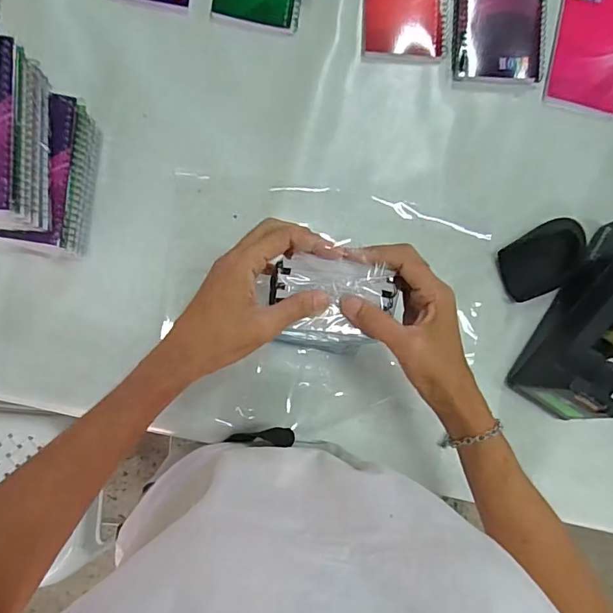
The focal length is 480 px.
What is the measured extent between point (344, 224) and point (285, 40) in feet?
0.659

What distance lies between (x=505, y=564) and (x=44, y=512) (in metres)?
0.281

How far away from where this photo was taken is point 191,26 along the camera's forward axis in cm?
54.3

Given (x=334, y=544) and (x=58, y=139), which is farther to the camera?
(x=58, y=139)

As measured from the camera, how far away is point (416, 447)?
487mm

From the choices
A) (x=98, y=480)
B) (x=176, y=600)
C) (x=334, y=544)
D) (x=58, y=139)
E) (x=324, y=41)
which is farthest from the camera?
(x=324, y=41)

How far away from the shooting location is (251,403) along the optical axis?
476 millimetres

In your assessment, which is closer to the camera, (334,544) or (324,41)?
(334,544)

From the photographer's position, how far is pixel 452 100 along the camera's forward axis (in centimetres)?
55.4

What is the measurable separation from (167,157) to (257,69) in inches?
5.26

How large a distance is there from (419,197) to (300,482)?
1.147ft

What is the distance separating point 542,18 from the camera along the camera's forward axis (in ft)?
1.844

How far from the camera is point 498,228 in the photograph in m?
0.528

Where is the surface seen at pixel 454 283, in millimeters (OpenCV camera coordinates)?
(157, -21, 516)

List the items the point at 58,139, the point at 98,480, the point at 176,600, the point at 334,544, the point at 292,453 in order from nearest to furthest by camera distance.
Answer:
the point at 176,600 < the point at 334,544 < the point at 98,480 < the point at 292,453 < the point at 58,139

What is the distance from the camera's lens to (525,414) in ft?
1.651

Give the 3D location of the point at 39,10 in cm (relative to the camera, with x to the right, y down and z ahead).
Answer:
(-26.7, -29.1, 52.4)

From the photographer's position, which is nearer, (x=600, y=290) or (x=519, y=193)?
(x=600, y=290)

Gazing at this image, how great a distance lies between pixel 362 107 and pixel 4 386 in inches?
18.37

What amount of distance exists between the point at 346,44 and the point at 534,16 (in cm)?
20.3

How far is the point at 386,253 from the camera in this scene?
1.207 ft

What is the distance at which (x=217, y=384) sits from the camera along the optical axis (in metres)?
0.470

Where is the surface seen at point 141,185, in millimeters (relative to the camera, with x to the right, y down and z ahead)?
(-167, -119, 505)
